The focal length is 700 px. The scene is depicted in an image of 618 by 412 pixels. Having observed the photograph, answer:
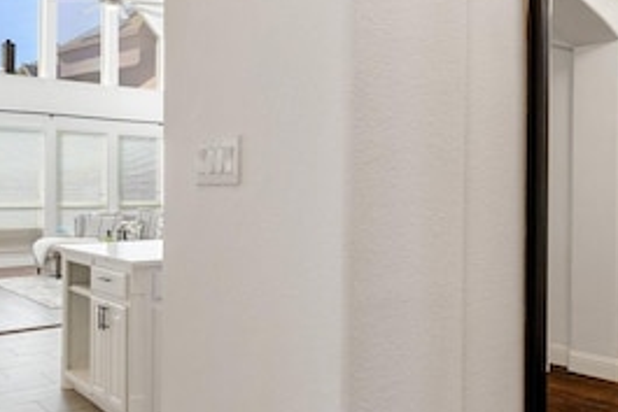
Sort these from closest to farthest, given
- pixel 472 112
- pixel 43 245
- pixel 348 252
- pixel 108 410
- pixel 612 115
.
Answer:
pixel 348 252, pixel 472 112, pixel 612 115, pixel 108 410, pixel 43 245

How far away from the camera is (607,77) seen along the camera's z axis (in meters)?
2.11

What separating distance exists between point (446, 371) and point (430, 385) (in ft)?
0.19

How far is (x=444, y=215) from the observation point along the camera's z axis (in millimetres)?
1541

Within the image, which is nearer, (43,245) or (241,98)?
(241,98)

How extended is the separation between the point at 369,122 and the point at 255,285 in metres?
0.50

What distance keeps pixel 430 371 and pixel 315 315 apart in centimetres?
29

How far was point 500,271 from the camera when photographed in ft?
5.70

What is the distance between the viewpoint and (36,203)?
1112 cm

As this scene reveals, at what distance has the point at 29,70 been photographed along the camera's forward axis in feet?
36.2

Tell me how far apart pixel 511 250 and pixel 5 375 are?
3936mm

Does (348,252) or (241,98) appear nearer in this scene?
(348,252)

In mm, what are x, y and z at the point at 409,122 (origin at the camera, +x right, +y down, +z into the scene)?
(217, -179, 1475)

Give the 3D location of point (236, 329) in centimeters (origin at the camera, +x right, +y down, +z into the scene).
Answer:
(-17, 30, 173)

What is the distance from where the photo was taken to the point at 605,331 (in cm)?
212

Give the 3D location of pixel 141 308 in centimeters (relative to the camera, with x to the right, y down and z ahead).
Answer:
(-81, 50, 349)

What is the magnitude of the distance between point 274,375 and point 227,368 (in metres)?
0.21

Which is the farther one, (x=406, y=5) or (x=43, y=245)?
(x=43, y=245)

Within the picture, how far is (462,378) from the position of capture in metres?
1.63

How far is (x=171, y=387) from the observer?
6.55 feet

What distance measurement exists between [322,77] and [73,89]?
1074 cm

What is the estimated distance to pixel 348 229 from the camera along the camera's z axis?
1.39m

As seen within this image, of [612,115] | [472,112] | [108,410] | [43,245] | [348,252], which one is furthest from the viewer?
[43,245]
